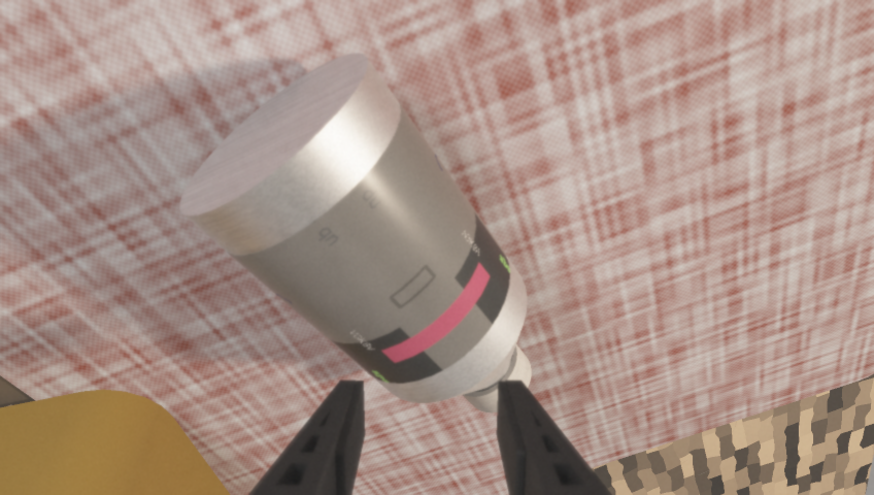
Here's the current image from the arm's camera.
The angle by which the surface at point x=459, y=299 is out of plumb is 58 deg.
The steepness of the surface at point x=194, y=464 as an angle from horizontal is 90 deg.
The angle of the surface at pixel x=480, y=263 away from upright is 32 deg.
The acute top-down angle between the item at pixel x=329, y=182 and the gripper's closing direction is 58 deg.
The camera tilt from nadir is 37 deg.
